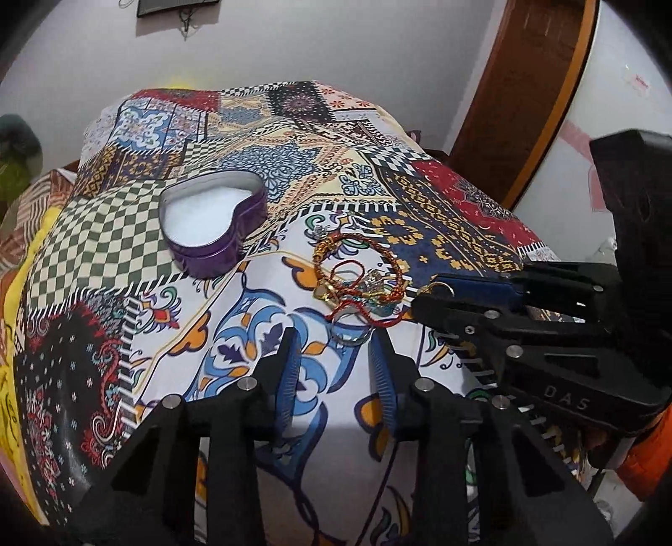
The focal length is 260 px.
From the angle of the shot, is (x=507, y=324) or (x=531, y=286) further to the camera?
(x=531, y=286)

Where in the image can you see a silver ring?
(350, 334)

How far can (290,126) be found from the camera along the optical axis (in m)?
0.367

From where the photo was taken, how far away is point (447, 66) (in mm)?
1310

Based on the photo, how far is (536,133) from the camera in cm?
112.1

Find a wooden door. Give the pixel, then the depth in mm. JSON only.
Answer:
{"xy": [525, 92], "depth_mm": 1092}

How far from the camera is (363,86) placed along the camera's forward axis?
129.9 cm

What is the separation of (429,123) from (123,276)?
2151mm

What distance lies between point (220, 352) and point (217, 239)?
0.080m

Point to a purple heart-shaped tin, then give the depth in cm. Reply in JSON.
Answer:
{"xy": [214, 220], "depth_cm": 18.9}

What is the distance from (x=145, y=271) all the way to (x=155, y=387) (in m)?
0.108

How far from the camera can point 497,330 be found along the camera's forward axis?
3.05 inches

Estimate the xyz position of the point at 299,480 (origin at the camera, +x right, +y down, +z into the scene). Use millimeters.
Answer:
(-14, 80, 73)

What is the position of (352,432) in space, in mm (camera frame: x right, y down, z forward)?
(6, 67, 91)

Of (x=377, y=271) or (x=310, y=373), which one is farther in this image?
(x=377, y=271)

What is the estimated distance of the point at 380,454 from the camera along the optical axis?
0.268 feet

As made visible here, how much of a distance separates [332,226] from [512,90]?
203.9 centimetres

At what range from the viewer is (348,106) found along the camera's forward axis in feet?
1.946

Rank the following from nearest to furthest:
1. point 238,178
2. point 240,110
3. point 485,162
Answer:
point 238,178 < point 240,110 < point 485,162

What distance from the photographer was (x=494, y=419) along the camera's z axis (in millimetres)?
55
